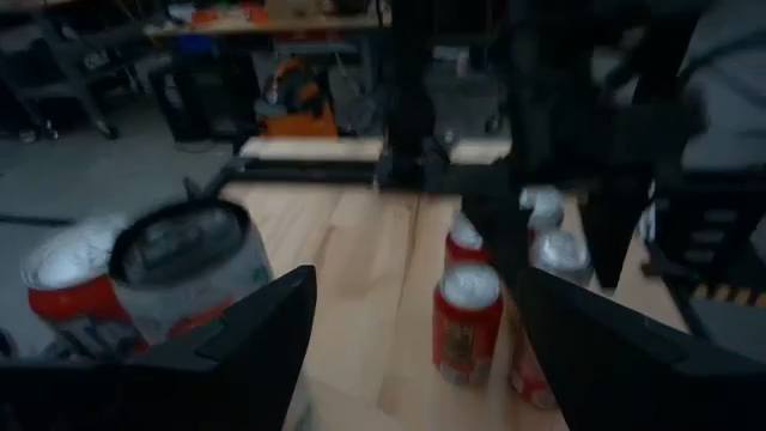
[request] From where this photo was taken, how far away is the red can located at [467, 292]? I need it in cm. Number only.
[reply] 34.9
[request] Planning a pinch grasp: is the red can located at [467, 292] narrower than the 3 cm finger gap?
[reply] no
